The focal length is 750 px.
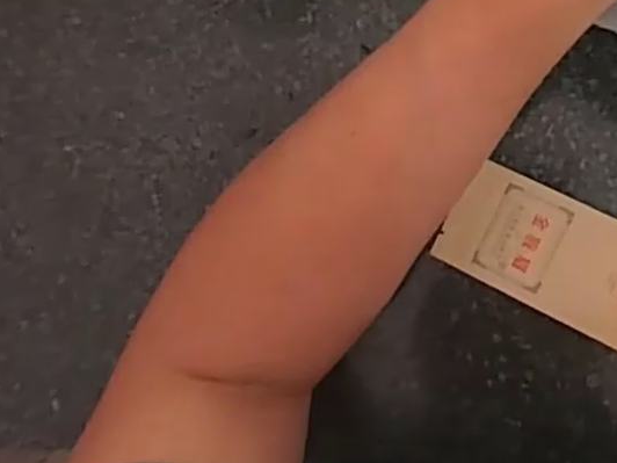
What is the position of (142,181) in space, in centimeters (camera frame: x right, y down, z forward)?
(-8.0, -2.6, 38.6)

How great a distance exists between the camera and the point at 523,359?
0.34 m

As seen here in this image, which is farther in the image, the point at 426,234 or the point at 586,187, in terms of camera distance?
the point at 586,187

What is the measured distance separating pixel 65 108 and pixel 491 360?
9.67 inches

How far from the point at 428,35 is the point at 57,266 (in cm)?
25.0

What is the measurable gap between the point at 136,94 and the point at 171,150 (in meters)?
0.03

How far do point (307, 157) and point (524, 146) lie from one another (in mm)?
128

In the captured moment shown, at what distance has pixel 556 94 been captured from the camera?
1.095 ft

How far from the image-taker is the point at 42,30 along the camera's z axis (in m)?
0.40

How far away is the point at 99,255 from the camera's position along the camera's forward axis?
39.6 cm

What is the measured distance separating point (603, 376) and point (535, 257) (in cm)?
6.4

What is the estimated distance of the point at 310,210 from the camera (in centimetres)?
26.4

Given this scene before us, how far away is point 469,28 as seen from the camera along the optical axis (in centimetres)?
22.0

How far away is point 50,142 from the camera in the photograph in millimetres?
401

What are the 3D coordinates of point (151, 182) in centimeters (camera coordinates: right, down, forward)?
(-7.6, -2.5, 38.5)

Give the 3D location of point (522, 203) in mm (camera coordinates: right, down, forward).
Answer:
(100, -13, 339)

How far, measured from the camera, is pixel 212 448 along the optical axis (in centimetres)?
28.6

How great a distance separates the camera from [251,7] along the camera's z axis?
0.37 metres

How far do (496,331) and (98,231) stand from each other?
0.668ft
